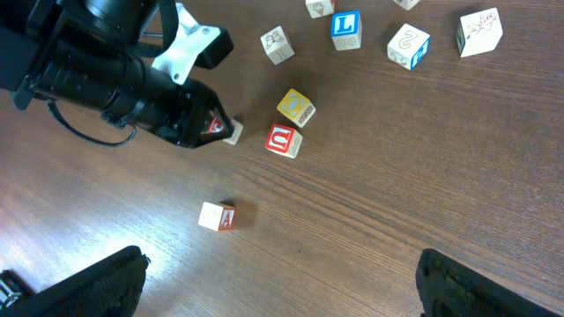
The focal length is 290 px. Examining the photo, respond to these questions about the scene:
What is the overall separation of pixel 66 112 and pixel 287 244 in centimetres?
52.6

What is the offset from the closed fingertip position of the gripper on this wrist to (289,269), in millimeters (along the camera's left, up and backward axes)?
(-12, -94, -236)

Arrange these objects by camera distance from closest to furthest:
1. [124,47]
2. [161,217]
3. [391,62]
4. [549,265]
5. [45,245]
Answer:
[124,47] < [549,265] < [391,62] < [161,217] < [45,245]

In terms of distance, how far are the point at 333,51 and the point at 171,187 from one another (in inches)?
11.67

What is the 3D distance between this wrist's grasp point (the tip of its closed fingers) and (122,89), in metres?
0.206

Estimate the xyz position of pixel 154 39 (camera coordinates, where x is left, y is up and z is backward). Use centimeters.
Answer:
(21.4, 20.3, -48.7)

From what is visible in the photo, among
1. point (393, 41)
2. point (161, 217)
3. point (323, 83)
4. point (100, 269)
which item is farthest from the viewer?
point (161, 217)

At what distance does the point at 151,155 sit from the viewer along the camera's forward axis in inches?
17.75

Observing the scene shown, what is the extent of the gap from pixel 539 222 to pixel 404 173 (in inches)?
4.66

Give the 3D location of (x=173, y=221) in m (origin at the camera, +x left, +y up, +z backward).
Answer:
(0.152, -0.091, -0.409)

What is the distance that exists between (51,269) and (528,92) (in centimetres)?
71.7

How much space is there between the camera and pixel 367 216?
12.19 inches

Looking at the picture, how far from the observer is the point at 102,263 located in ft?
0.253

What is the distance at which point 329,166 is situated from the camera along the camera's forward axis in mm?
337

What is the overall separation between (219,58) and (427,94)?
0.745ft

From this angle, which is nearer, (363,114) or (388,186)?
(388,186)

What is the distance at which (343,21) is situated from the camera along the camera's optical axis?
0.333m

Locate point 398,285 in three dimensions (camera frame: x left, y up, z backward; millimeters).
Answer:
(-120, -128, -285)

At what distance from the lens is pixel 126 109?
0.241 meters

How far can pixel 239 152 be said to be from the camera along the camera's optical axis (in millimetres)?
389

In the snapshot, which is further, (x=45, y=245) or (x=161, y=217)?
(x=45, y=245)

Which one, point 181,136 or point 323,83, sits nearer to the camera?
point 181,136

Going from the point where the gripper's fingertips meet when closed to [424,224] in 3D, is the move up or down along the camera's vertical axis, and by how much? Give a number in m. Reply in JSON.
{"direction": "down", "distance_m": 0.033}

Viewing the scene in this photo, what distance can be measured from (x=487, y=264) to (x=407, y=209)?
0.269 ft

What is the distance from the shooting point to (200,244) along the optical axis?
15.10 inches

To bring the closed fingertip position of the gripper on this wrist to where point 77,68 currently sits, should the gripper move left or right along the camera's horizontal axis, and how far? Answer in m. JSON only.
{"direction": "left", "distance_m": 0.140}

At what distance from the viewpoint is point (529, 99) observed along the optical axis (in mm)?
274
